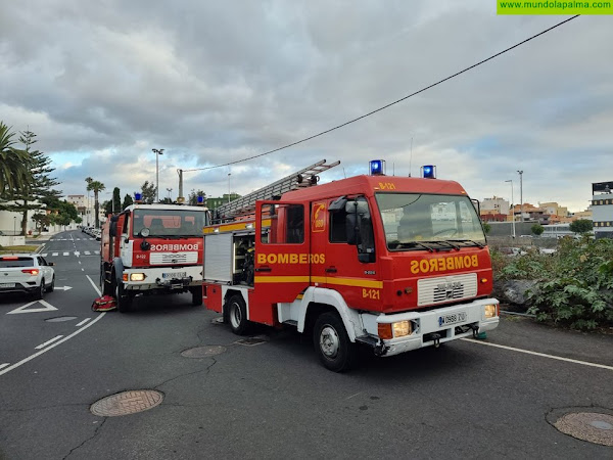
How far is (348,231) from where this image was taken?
5.02 meters

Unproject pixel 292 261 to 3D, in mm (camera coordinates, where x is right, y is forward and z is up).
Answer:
(-209, 6090, -472)

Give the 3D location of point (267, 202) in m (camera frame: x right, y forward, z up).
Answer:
(-0.63, 6.46, 0.44)

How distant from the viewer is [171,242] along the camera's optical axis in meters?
10.6

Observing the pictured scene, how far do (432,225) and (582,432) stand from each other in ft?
8.89

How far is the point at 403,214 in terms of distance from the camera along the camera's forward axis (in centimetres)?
521

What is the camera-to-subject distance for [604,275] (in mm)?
7809

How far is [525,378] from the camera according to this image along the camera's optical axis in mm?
5051

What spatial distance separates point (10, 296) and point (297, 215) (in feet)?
44.4

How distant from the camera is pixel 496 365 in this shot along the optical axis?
18.4 feet

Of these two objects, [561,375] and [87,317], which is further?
[87,317]

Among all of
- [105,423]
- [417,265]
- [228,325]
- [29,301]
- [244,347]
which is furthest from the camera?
[29,301]

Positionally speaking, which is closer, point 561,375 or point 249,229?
point 561,375

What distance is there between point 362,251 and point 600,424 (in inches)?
112

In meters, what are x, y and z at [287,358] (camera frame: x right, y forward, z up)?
(-0.29, 6.21, -1.98)

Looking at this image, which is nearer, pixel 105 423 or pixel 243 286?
pixel 105 423

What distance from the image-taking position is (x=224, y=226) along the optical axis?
8125 millimetres

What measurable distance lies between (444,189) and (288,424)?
380cm

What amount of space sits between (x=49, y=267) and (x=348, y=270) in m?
14.2

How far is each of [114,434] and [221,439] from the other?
1.05m

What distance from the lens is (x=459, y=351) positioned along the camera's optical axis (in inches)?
248

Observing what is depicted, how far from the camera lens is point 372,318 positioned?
16.1 feet

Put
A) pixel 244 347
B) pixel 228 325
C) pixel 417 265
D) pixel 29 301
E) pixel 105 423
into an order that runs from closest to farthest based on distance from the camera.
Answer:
1. pixel 105 423
2. pixel 417 265
3. pixel 244 347
4. pixel 228 325
5. pixel 29 301
